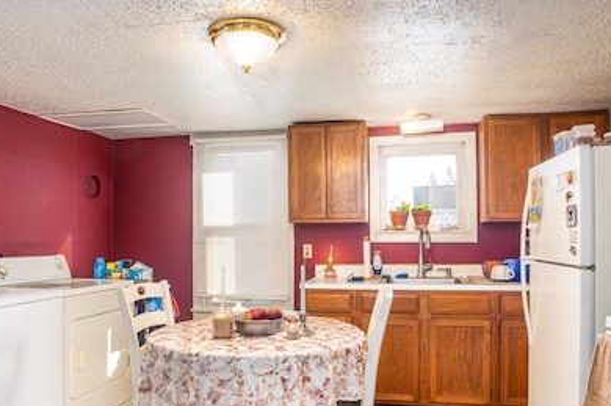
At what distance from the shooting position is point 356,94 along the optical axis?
10.8 feet

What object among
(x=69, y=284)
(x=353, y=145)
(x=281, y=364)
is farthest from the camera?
(x=353, y=145)

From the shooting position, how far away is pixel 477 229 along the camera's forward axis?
4068mm

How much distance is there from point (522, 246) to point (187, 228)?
9.48 feet

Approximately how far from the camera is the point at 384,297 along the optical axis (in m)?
2.26

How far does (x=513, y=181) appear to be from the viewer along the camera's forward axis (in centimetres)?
376

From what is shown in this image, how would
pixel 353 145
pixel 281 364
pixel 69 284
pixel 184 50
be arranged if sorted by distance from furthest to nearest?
pixel 353 145
pixel 69 284
pixel 184 50
pixel 281 364

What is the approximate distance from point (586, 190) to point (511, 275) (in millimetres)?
1723

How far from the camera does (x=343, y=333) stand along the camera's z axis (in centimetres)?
239

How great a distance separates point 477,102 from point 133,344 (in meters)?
2.70

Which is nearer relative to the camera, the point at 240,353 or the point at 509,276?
the point at 240,353

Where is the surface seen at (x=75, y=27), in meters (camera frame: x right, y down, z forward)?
(-1.01, -0.77, 2.23)

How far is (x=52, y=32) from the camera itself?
228 cm

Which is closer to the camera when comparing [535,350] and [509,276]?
[535,350]

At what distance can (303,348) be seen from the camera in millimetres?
2032

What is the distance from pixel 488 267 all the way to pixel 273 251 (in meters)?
1.79

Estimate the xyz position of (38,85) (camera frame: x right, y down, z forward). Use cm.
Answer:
(-162, -70, 304)

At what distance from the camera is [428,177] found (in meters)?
4.22

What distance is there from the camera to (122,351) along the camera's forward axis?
11.2ft

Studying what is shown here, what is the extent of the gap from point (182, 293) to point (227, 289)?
43 centimetres

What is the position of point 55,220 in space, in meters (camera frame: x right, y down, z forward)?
(-1.96, 0.14, 3.88)

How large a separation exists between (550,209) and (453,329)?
4.47 feet

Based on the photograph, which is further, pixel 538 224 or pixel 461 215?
pixel 461 215
